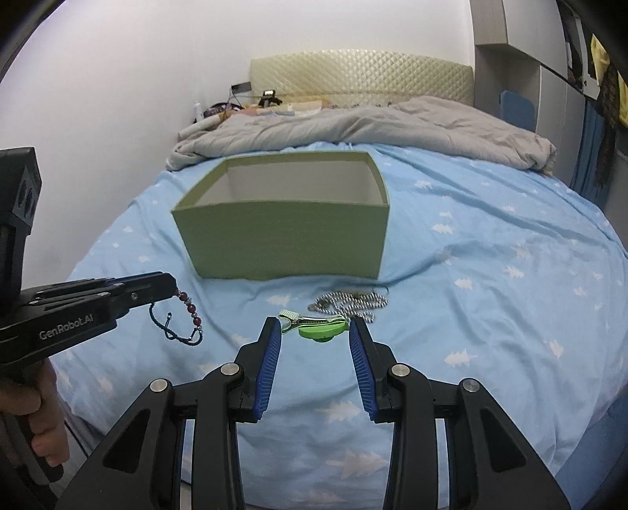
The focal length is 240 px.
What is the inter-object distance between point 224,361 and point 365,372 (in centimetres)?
17.3

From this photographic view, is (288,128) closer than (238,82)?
Yes

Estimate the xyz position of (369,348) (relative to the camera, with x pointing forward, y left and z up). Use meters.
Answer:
(0.092, -0.023, -0.035)

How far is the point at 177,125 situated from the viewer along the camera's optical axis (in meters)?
1.267

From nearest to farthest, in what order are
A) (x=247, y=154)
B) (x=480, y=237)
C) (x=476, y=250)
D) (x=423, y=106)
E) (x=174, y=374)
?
(x=174, y=374) < (x=476, y=250) < (x=480, y=237) < (x=247, y=154) < (x=423, y=106)

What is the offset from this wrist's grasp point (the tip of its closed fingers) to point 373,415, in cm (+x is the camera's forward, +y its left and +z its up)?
(-6.4, -1.9, -1.4)

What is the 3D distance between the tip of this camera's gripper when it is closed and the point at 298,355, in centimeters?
10.0

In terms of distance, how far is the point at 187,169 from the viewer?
729 millimetres

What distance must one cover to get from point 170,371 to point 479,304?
1.139ft

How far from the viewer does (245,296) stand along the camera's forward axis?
27.3 cm

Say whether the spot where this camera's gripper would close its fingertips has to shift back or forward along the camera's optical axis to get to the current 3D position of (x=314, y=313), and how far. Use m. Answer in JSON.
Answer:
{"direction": "forward", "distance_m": 0.122}

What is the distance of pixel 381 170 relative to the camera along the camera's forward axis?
0.517m

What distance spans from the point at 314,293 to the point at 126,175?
126.8cm

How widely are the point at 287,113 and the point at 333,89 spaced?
1.577ft

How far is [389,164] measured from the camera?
1.803 ft

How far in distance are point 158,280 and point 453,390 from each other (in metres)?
0.177

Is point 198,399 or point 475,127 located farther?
point 475,127

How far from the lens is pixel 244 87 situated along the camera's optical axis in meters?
1.503

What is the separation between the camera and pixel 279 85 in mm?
1419

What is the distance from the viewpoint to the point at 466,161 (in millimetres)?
587

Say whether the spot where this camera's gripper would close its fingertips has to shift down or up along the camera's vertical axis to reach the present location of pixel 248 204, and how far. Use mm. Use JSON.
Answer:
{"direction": "up", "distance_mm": 93}

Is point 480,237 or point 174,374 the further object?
point 480,237

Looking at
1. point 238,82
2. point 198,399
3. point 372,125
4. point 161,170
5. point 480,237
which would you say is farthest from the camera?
point 238,82

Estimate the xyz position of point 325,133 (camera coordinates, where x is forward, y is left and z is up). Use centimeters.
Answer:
(70.1, -4.4, 41.5)

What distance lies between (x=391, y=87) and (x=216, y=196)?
1.692 m

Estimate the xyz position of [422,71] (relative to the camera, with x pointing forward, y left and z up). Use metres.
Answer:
(1.208, -0.802, 1.381)

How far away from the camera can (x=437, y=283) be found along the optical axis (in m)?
0.265
